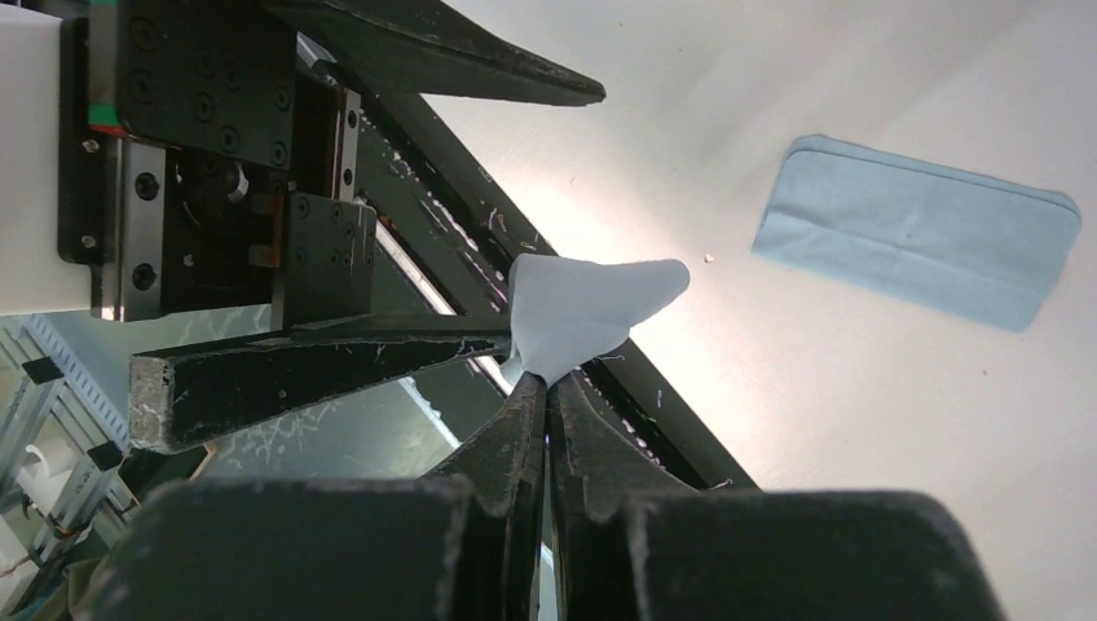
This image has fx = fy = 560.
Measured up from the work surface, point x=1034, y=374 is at 0 mm.
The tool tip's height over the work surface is 205 mm.
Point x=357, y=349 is 224 mm above the work surface.
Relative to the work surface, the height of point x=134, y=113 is 258 mm.
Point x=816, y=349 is 0 mm above the work surface.
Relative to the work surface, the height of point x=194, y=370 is 262 mm.
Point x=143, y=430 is 270 mm above the work surface.
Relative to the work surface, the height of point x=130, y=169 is 258 mm.
